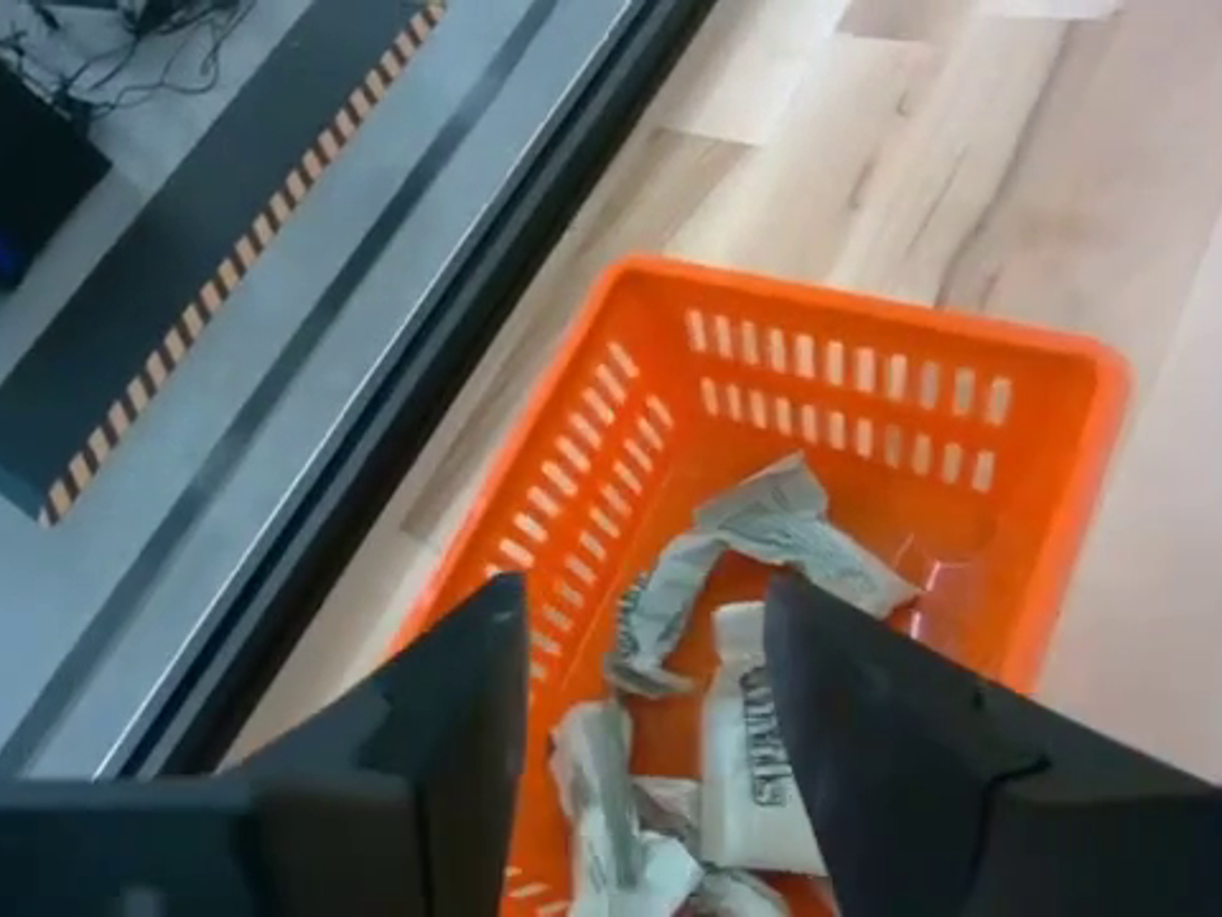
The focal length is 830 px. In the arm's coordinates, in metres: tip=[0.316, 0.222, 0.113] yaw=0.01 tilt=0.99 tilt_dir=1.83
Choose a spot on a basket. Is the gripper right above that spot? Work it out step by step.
Basket: pixel (823, 436)
Where the gripper would land: (758, 760)
Error right in the picture: about 0.026 m
Error up in the picture: about 0.078 m
Picture right, in the arm's axes = (cos(yaw), sin(yaw)) = (cos(0.01), sin(0.01)) = (1.000, 0.010)
Picture up, in the arm's axes = (-sin(yaw), cos(yaw)) = (-0.010, 1.000)
Move = error right * picture right + error up * picture up = 0.026 * (1.000, 0.010) + 0.078 * (-0.010, 1.000) = (0.025, 0.078) m
Goal = tip + move = (0.316, 0.222) + (0.025, 0.078) = (0.341, 0.300) m
Length of the move = sqrt(0.025^2 + 0.078^2) = 0.082 m
Lined up (within 0.02 m)? 0.082 >= 0.02, so no
